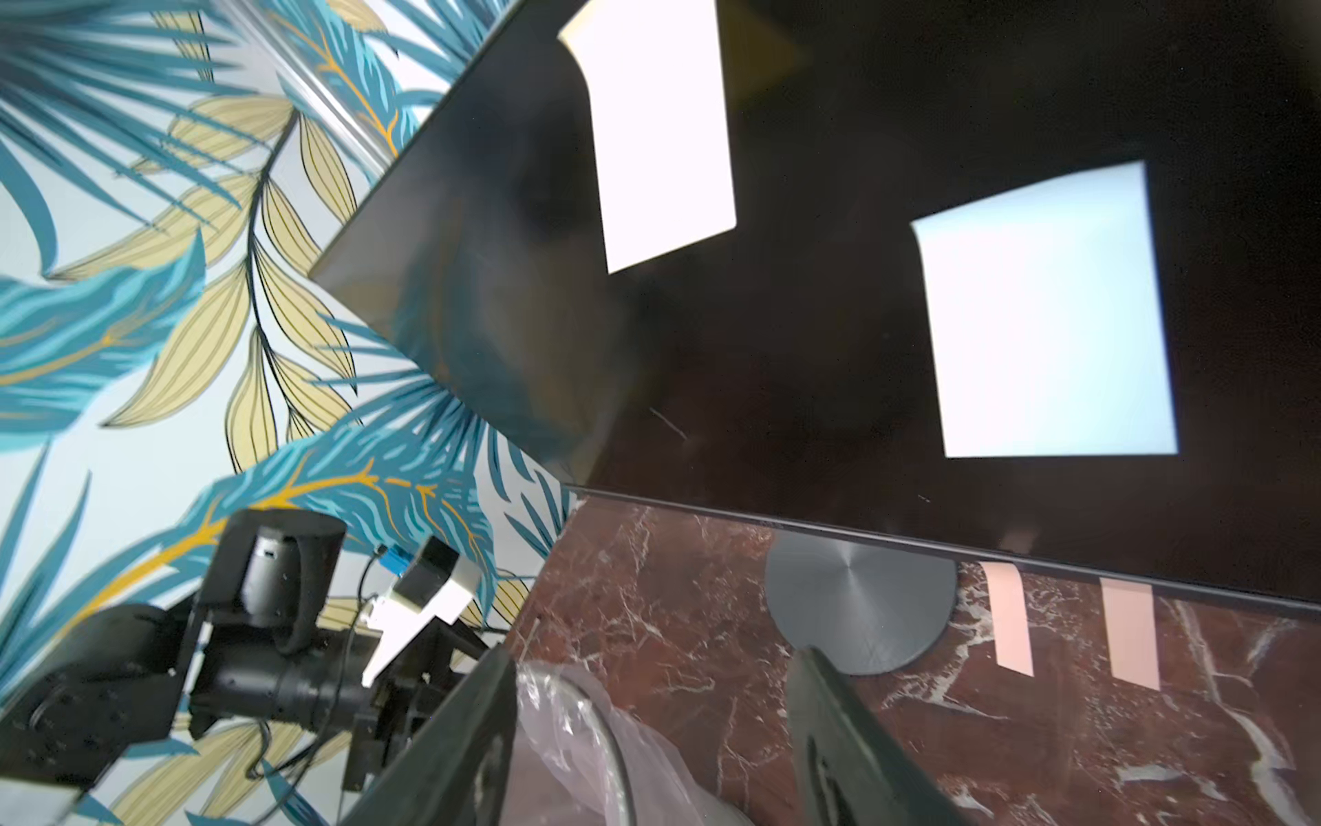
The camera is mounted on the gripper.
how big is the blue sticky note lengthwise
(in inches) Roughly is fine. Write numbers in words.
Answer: three inches
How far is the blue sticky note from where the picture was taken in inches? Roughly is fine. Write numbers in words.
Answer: five inches
